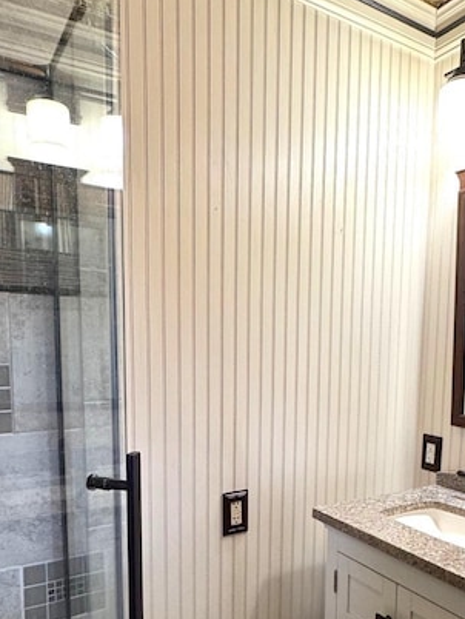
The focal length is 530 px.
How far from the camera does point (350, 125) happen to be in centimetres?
189

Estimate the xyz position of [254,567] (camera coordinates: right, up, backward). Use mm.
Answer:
(73, -847, -1595)

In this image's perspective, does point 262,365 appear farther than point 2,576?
Yes

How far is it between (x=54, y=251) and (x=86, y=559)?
2.59 feet

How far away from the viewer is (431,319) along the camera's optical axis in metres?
2.00

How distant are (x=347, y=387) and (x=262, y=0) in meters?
1.20

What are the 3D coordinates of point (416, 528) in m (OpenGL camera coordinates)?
(0.53, -0.64, -1.40)

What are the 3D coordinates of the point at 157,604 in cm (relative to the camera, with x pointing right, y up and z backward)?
(-22, -87, -143)

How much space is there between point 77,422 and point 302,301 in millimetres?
809

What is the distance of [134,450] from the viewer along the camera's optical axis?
143 centimetres

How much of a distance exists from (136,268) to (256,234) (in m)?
0.40

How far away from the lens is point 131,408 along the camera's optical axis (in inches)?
56.5

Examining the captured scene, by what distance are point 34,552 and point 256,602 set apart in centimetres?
74

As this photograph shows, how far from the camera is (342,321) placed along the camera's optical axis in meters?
1.83

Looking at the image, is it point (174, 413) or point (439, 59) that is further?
point (439, 59)

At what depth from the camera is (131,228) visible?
1.47 metres

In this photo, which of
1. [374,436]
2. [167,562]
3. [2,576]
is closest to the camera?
[2,576]

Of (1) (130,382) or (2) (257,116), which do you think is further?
(2) (257,116)

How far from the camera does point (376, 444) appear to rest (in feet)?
6.19

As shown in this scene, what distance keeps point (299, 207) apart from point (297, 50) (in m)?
0.46

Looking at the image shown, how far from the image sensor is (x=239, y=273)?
64.4 inches

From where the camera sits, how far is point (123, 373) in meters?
1.42

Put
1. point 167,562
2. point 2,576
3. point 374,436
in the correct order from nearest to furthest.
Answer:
point 2,576 → point 167,562 → point 374,436
